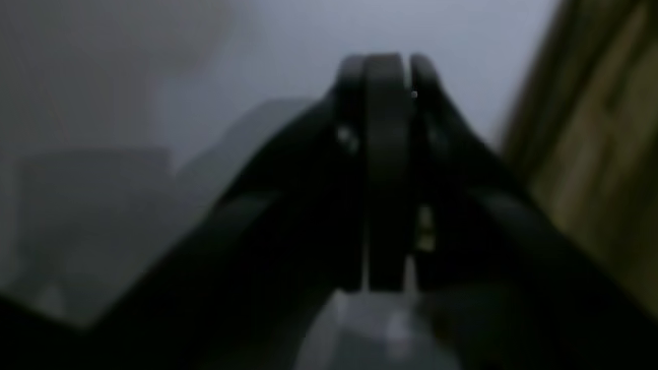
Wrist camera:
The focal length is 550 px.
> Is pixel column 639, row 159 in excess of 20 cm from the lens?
no
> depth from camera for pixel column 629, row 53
14.8 cm
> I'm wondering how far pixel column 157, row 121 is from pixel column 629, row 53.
14.3 cm
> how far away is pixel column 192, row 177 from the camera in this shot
17.7 cm
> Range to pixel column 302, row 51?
16.6 cm
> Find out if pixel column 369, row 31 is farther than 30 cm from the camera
no
